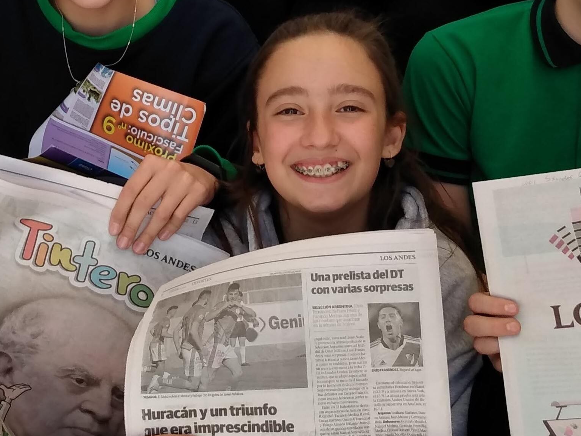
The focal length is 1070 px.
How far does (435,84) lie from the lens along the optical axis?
4.88ft

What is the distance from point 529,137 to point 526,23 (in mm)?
168

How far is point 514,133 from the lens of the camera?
1.46 m

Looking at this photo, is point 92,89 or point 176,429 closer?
point 176,429

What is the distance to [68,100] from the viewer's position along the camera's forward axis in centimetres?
142

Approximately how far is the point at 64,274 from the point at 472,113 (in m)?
0.60

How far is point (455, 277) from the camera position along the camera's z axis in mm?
1255

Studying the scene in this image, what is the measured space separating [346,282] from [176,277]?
23 cm

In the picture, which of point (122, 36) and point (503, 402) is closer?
point (503, 402)

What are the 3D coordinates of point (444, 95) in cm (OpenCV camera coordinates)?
(21, -17, 148)

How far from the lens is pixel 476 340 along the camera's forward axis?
44.6 inches

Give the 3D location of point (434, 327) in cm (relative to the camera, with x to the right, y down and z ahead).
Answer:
(14, 10, 109)

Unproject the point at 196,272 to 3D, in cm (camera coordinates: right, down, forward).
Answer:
(-10, 6, 114)

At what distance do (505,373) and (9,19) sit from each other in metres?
0.91

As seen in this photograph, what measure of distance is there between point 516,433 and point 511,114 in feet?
1.69

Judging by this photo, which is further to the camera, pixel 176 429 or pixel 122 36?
pixel 122 36

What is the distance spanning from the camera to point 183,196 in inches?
49.0

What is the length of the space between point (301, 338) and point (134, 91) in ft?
1.57

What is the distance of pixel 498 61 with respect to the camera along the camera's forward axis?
4.85 feet

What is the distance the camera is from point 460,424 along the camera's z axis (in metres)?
1.23

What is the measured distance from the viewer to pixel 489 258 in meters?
1.10
